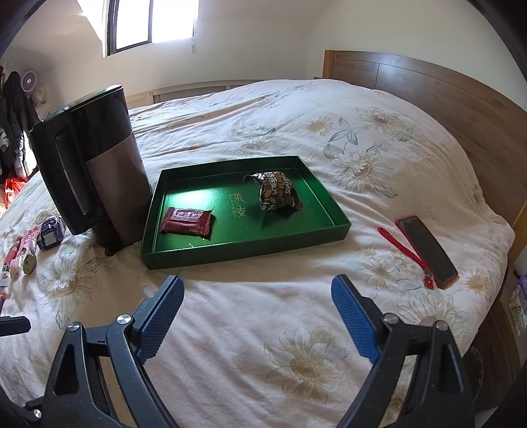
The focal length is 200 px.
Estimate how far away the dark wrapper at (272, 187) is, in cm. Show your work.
Physical span ≈ 6.3 cm
Edges: (272, 172), (273, 209)
Span in the image = √((273 - 272)² + (209 - 172)²) = 37 px
Distance = focal length × physical span / span in the image = 200 × 6.3 / 37 = 34.1 cm
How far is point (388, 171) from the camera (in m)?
0.362
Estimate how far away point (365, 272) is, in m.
0.232
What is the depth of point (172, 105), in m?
1.049
